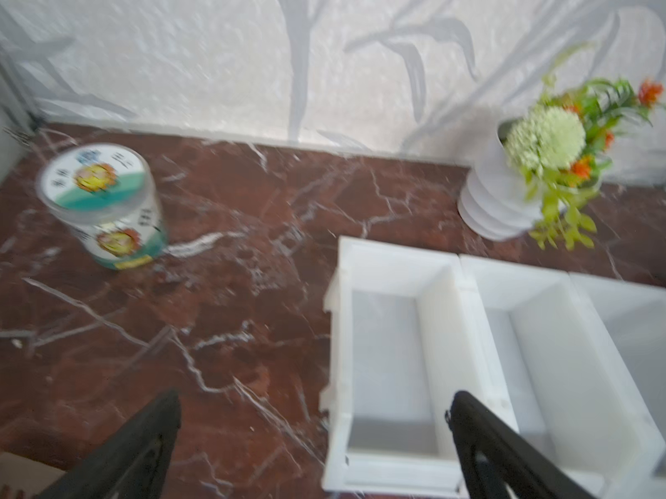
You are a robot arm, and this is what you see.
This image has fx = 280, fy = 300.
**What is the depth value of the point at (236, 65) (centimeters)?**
It's about 38.3 centimeters away.

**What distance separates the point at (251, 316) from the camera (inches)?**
The point at (251, 316) sits about 11.4 inches away.

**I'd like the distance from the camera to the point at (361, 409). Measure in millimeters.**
Looks like 265 millimeters.

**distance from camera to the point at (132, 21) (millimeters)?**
About 328 millimeters from the camera.

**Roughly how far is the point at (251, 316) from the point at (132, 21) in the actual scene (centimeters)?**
I get 36.9 centimeters.

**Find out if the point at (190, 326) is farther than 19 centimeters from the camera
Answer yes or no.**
Yes

